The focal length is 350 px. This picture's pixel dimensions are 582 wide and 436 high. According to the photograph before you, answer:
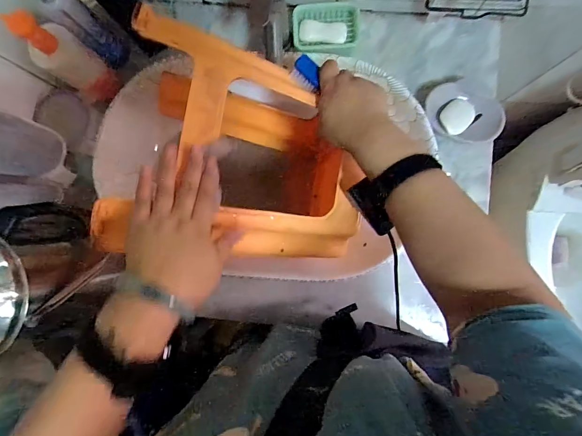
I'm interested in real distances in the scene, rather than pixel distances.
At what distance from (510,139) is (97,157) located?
1.158 meters

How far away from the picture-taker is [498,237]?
111.3 cm

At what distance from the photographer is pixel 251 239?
45.3 centimetres

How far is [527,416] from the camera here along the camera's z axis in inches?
8.32

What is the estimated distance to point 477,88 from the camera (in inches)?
24.22

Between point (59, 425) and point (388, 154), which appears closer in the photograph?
point (59, 425)

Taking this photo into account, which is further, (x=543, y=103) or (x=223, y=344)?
(x=543, y=103)

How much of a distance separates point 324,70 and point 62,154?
36.9cm

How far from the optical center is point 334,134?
41.1cm

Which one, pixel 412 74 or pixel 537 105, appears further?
pixel 537 105

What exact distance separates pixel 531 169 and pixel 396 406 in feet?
3.206

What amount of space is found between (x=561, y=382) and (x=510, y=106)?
95.5 centimetres

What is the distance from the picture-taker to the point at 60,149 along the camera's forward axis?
0.469m

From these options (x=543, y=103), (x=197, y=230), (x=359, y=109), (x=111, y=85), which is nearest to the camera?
(x=197, y=230)

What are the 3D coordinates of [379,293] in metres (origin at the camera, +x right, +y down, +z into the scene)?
(0.158, 0.136, 0.625)

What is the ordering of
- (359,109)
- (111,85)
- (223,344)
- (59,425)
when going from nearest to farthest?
1. (59,425)
2. (359,109)
3. (223,344)
4. (111,85)

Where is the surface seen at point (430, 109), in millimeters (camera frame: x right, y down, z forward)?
(243, -189, 605)

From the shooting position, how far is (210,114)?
39.9 cm

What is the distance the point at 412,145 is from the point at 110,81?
550 mm

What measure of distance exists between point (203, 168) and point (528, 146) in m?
1.041

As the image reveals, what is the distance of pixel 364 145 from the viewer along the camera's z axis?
0.386m

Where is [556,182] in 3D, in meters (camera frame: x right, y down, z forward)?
(0.686, -0.093, 0.898)

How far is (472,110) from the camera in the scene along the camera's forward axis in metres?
0.611
